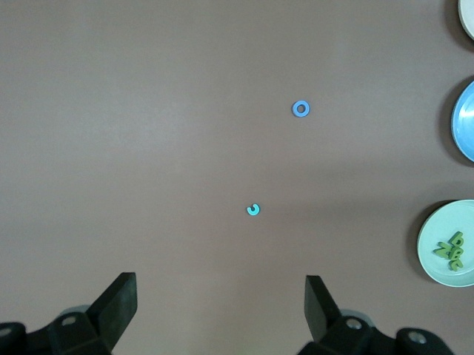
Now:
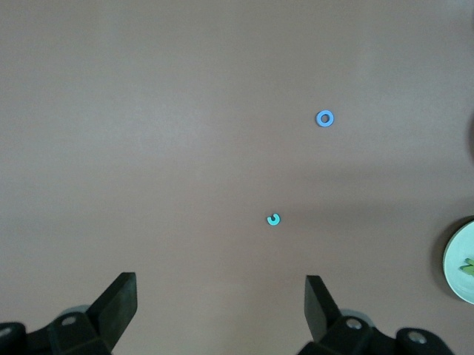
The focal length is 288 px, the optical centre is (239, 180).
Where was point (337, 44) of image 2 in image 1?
[311, 35]
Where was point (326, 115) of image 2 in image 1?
[302, 105]
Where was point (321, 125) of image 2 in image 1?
[297, 115]
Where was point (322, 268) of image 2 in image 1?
[303, 256]
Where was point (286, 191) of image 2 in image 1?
[265, 182]
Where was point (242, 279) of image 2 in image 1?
[224, 270]
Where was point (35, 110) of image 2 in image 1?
[7, 104]
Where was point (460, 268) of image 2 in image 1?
[433, 252]
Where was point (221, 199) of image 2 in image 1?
[200, 191]
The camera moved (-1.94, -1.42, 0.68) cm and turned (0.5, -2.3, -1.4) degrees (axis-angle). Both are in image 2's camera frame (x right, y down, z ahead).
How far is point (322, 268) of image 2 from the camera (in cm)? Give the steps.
In image 1: (303, 256)
Lens distortion: small
Corrected for the turn = (303, 256) rotated by (-0.5, 2.3, 1.4) degrees = (313, 261)
Disparity in x = 313 - 322 = -9 px, too small to triangulate
Depth by eye: about 62.7 cm
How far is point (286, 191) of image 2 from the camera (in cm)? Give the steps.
In image 1: (265, 182)
Lens distortion: small
Corrected for the turn = (265, 182) rotated by (-0.5, 2.3, 1.4) degrees = (277, 185)
Disparity in x = 277 - 286 = -9 px, too small to triangulate
Depth by eye: about 60.8 cm
